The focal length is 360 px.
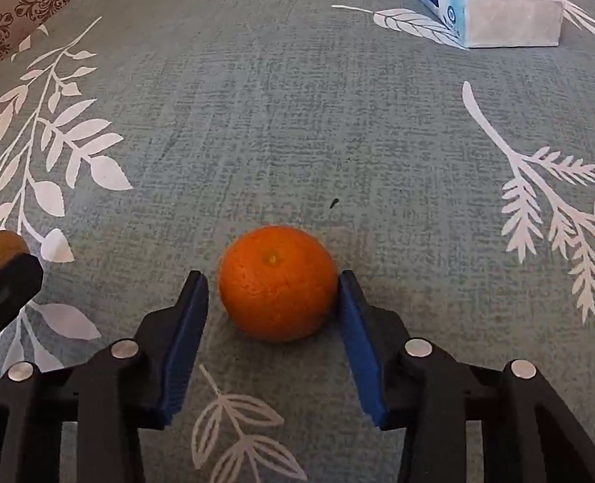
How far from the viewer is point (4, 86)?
9.67 inches

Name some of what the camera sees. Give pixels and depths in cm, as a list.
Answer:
- orange [278, 282]: 10.8 cm

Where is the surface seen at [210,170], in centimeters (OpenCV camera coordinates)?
(-4.3, -3.5, 17.0)

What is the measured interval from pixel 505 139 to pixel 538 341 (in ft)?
0.33

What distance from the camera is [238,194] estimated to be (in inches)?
6.39

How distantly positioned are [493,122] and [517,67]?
2.46 inches

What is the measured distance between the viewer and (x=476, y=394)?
7.2 cm

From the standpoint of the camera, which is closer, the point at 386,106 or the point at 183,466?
the point at 183,466

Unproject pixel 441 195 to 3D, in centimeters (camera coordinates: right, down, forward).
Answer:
(6.3, -1.8, 14.8)

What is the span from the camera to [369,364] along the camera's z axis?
0.08 m

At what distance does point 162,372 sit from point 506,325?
117 mm

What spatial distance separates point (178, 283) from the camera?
144 millimetres

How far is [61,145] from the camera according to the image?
0.650 feet

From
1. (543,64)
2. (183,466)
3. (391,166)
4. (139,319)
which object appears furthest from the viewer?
(543,64)

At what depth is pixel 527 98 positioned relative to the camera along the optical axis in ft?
0.55

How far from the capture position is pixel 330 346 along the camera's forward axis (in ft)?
0.41

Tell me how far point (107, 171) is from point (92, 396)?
5.96 inches

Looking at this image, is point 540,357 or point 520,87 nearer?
point 540,357
